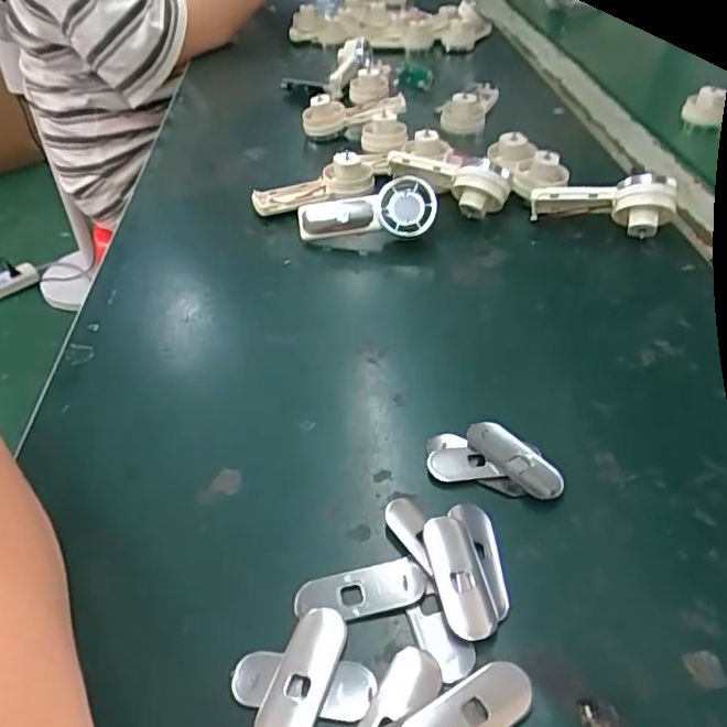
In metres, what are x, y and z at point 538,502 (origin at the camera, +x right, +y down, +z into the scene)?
(0.076, 0.061, 0.271)

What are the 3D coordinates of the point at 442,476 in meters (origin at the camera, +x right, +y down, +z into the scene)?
(0.036, 0.051, 0.282)

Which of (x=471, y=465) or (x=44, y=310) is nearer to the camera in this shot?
(x=471, y=465)

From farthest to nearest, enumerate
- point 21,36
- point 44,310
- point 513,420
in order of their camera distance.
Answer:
point 44,310 > point 21,36 > point 513,420

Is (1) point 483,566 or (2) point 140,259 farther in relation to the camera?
(2) point 140,259

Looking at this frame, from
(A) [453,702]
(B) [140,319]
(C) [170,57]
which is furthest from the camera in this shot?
(C) [170,57]

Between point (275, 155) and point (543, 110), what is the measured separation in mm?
271

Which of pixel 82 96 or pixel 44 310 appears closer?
pixel 82 96

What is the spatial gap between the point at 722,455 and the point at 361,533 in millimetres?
167

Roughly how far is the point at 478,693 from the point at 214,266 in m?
0.31

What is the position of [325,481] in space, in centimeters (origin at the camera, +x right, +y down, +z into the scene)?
(-1.7, 5.4, 28.5)

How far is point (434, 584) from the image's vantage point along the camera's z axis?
241 millimetres

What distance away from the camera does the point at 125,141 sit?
874 millimetres

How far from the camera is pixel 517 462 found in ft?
0.93

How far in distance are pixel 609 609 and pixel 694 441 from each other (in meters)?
0.10

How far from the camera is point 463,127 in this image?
0.56 m

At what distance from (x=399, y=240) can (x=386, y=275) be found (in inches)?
1.13

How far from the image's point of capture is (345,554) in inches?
10.07

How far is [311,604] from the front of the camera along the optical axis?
24.0cm

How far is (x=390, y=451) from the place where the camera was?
296 millimetres

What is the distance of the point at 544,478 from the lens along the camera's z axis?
0.27 metres

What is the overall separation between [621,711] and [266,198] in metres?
0.38

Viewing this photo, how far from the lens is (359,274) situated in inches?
16.75
